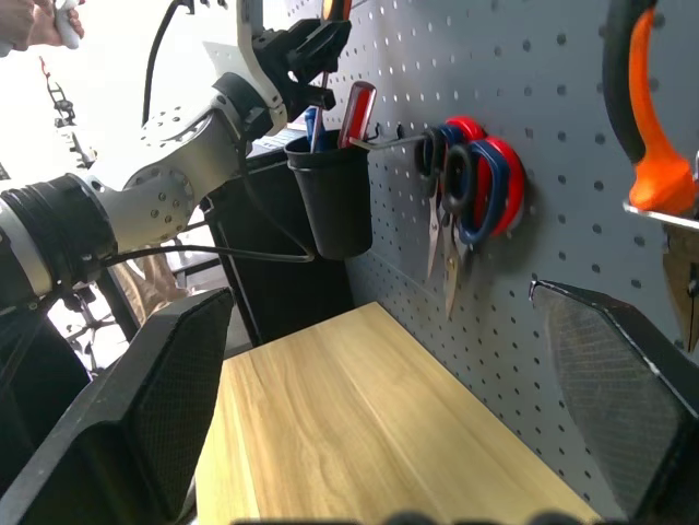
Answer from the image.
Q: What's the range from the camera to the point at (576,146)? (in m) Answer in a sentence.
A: The camera is separated from the point at (576,146) by 0.220 meters.
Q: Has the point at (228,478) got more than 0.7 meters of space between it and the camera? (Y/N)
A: N
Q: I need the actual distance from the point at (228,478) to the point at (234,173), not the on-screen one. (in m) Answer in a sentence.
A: A straight line from the point at (228,478) to the point at (234,173) would be 0.291 meters long.
